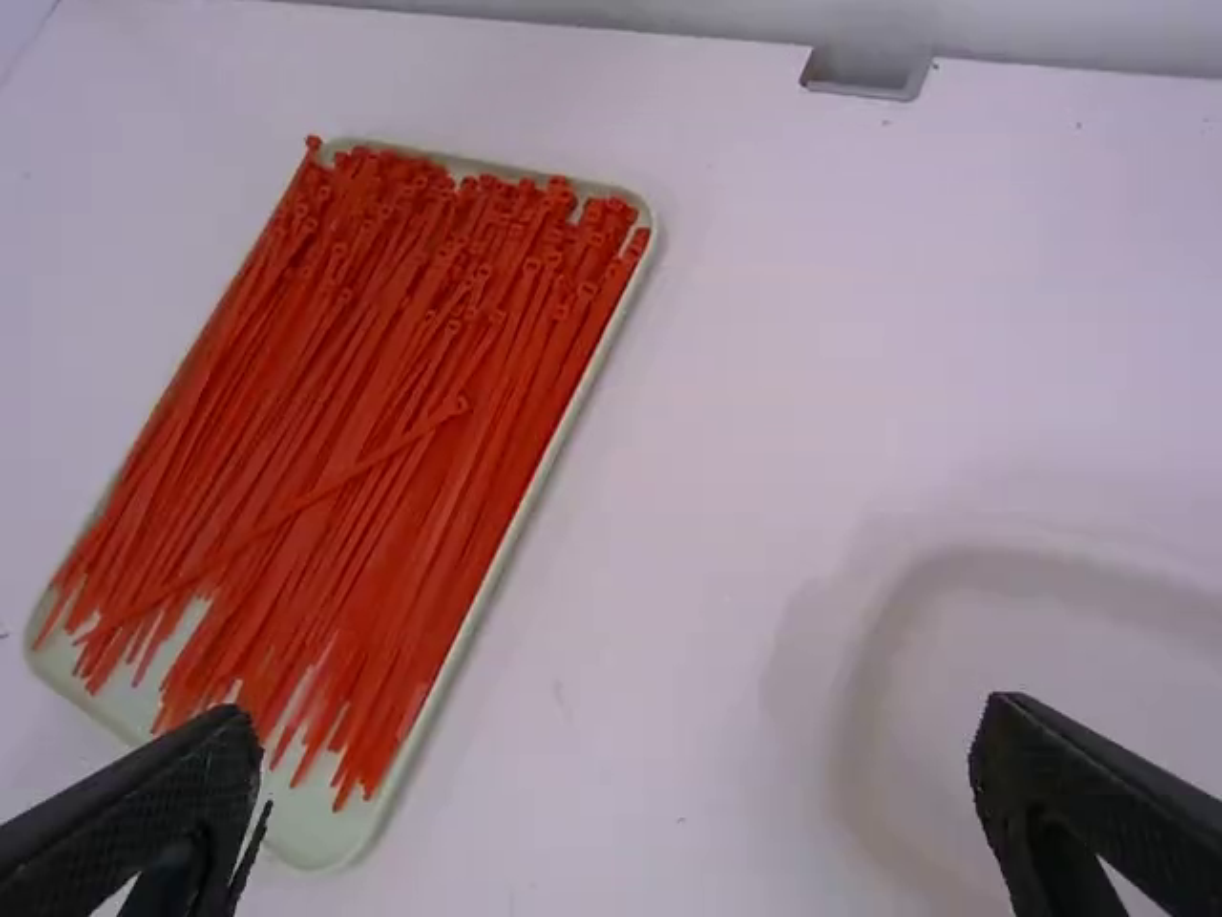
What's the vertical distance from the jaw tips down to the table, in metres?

I'd estimate 0.233 m.

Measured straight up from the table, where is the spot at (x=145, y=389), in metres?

Its height is 0.000 m.

